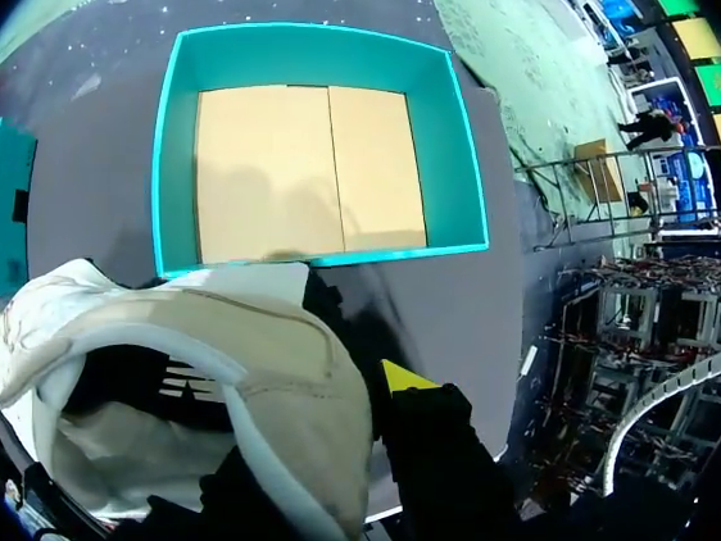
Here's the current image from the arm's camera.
(1) Find which of the spot at (526,286) and the spot at (326,89) lies farther from the camera.
Solution: The spot at (526,286).
(2) How far back from the spot at (498,177) is the spot at (521,222) along the optical axis? (in cm)
Solution: 111.6 centimetres.
(3) Is the spot at (350,186) less than 20 centimetres from the camera? Return a boolean.
Solution: False
(4) how far is the spot at (354,271) from the spot at (521,222) in real life
(in cm)
Solution: 168.7 centimetres.
(5) Report the point-to-point distance between the spot at (549,136) and the spot at (526,286). (in cm)
Solution: 140.3 centimetres.
